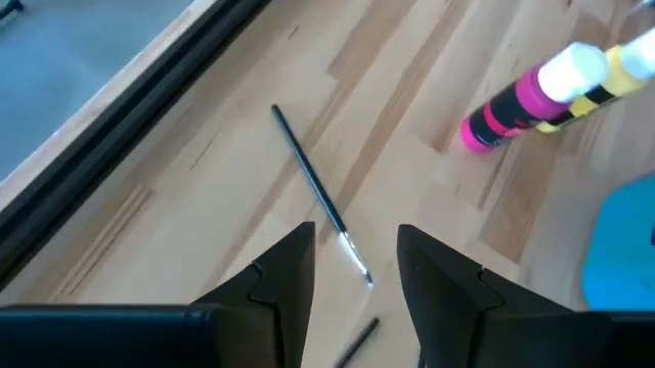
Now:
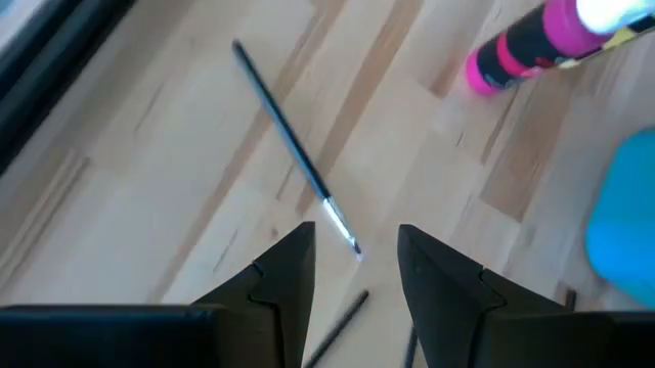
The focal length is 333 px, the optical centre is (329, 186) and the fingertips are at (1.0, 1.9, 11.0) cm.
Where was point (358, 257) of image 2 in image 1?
[370, 285]
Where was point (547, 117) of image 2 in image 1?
[535, 171]
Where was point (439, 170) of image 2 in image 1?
[441, 213]
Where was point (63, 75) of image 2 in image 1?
[144, 126]
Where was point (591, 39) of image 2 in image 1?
[554, 106]
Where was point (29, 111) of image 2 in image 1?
[116, 152]
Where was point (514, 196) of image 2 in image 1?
[510, 240]
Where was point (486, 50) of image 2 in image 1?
[476, 115]
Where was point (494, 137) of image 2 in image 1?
[489, 187]
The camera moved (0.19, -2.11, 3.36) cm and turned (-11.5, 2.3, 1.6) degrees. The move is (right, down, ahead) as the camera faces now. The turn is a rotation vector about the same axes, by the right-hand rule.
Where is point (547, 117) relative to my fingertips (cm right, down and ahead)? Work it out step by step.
Same point in image 1: (535, 171)
Lens distortion: small
With the camera's turn undone = (535, 171) rotated by (11.5, -2.3, -1.6) degrees = (522, 98)
Parallax in x = 522 - 547 = -25 px
Pixels from centre = 522 - 329 = 193 px
Depth = (focal length × move right - pixels from centre × move ahead) / parallax = (333 × 0.19 - 193 × 3.36) / (-25) = (63.27 - 648.48) / (-25) = -585.21 / (-25) = 23.4 cm
Right of the camera ≈ 15.5 cm
Down from the camera ≈ -5.0 cm
From the fingertips = (right, down, depth) - fingertips = (15.5, -5.0, 23.4) - (1.0, 1.9, 11.0) = (14.5, -6.9, 12.4) cm
If I closed now, would that point be between the fingertips? no
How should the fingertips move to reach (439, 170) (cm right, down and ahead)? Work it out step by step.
Same point in image 1: (441, 213)
Lens distortion: small
With the camera's turn undone = (441, 213) rotated by (11.5, -2.3, -1.6) degrees = (427, 143)
Parallax in y = 143 - 170 = -27 px
Pixels from centre = 143 - 186 = -43 px
Depth = (focal length × move down - pixels from centre × move ahead) / parallax = (333 × (-2.11) - (-43) × 3.36) / (-27) = (-702.63 - (-144.48)) / (-27) = -558.15 / (-27) = 20.7 cm
Right of the camera = (x - centre x) × depth / focal length = (439 - 329) × 20.7 / 333 = 6.8 cm
Down from the camera = (y - centre y) × depth / focal length = (170 - 186) × 20.7 / 333 = -1.0 cm
From the fingertips = (right, down, depth) - fingertips = (6.8, -1.0, 20.7) - (1.0, 1.9, 11.0) = (5.8, -2.9, 9.7) cm
If I closed now, would that point be between the fingertips? no
